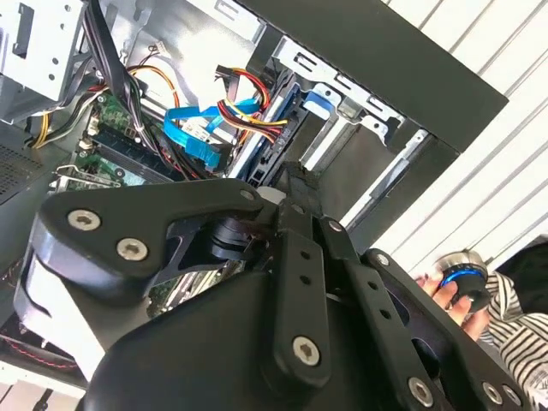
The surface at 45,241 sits 65 mm from the camera.
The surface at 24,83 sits 197 mm from the camera.
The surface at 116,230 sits 72 mm from the camera.
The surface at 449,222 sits 427 mm from the camera.
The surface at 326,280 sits 110 mm from the camera.
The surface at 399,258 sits 459 mm from the camera.
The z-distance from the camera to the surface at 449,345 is 91 mm.
